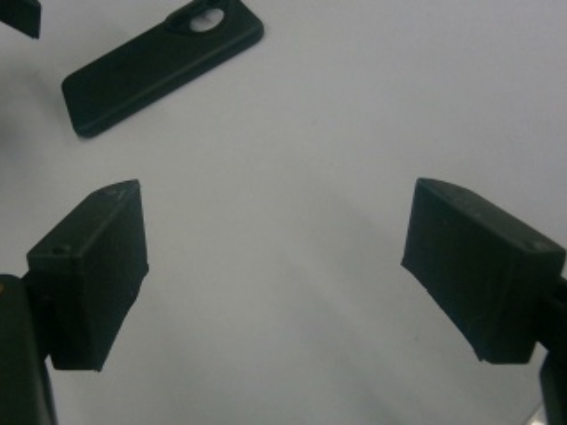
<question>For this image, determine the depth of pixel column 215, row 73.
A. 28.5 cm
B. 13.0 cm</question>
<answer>A.</answer>
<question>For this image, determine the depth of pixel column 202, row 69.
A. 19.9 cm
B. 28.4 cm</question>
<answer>B.</answer>
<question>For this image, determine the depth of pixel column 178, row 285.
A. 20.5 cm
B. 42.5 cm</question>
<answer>A.</answer>
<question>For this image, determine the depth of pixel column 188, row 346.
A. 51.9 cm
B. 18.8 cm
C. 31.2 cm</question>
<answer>B.</answer>
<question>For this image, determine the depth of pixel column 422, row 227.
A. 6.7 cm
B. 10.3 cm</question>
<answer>B.</answer>
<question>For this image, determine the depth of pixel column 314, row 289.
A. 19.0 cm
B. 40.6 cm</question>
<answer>A.</answer>
